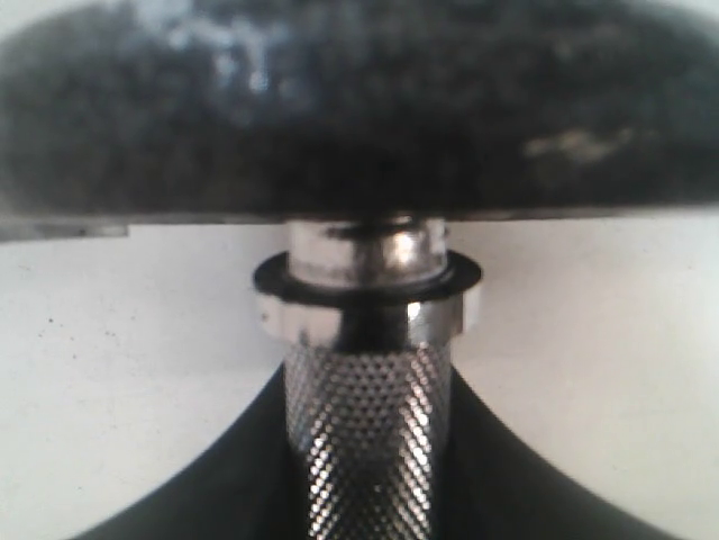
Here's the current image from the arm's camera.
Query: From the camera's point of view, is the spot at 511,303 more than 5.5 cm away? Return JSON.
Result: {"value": true}
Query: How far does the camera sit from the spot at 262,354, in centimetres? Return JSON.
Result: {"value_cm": 13.3}
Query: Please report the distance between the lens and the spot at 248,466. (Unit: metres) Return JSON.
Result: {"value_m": 0.074}
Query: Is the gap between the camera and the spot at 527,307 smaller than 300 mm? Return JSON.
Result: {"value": true}
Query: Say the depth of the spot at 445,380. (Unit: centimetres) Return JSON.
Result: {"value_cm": 8.3}
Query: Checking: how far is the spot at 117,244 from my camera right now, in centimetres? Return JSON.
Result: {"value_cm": 12.8}
